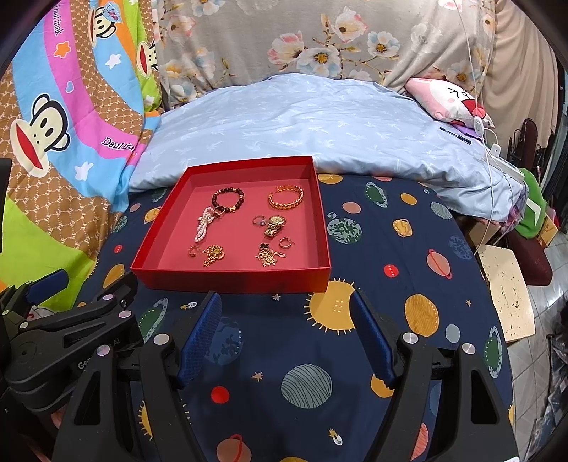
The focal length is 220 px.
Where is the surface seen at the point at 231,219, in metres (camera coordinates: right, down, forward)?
(-0.085, -0.032, 0.342)

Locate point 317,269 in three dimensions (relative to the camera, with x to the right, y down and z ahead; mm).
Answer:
(31, 30, 211)

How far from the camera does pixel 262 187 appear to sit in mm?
393

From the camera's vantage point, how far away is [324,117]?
0.564 meters

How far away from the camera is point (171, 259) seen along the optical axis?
0.960 feet

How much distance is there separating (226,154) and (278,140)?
0.394 ft

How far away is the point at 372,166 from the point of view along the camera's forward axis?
39.3 cm

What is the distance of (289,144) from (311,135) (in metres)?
0.070

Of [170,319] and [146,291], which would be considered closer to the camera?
[170,319]

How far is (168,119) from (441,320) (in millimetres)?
987

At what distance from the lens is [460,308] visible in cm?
20.9

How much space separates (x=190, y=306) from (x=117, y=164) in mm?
425

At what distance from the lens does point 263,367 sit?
0.194m

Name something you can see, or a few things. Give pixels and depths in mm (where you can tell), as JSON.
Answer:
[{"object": "monkey-print blanket", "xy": [64, 106]}, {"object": "pearl strand", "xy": [204, 224]}, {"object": "light blue pillow", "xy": [319, 120], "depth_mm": 548}, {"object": "gold watch", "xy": [275, 226], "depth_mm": 306}, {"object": "gold bangle", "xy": [285, 197]}, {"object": "shallow red tray", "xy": [231, 277], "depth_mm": 224}]

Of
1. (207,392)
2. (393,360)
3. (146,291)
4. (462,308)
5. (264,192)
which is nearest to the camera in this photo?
(393,360)

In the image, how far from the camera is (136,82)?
506mm

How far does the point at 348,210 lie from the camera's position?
1.114 feet

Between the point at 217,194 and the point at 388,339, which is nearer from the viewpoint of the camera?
the point at 388,339
